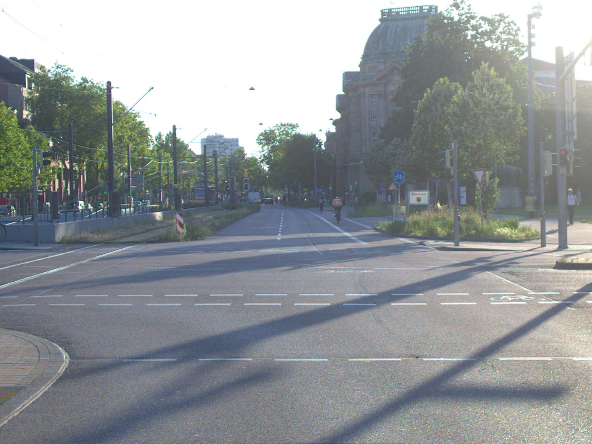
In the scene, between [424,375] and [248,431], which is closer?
[248,431]

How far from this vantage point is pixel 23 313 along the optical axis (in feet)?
56.1

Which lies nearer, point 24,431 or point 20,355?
point 24,431

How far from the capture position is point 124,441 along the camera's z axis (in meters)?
8.08

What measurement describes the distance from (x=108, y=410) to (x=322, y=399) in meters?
1.66

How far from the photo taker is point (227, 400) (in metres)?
9.63

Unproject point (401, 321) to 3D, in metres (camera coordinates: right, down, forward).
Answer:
(1.32, 1.24, 15.84)

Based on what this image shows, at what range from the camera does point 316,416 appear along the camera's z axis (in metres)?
8.95

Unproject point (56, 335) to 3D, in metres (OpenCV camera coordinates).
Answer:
(-2.69, 1.26, 14.24)

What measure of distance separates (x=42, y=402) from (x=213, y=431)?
189 centimetres

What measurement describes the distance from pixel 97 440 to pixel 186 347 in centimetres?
507

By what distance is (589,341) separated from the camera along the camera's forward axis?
1355 cm

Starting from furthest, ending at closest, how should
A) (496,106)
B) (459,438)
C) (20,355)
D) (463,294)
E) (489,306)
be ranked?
(496,106) > (463,294) > (489,306) > (20,355) > (459,438)

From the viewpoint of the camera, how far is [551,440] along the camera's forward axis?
8.11 meters

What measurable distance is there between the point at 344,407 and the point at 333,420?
55 cm

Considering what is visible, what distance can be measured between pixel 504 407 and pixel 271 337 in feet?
16.4

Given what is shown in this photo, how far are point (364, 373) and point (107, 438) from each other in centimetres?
345

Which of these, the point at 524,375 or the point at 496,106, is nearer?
the point at 524,375

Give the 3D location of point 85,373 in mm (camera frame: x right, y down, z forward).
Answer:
(-1853, 1324, 11196)

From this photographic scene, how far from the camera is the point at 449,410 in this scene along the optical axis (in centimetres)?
914

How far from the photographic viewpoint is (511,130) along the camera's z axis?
55.1 m

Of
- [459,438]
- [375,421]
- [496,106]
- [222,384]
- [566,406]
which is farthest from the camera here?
[496,106]

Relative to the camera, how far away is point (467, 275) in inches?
978
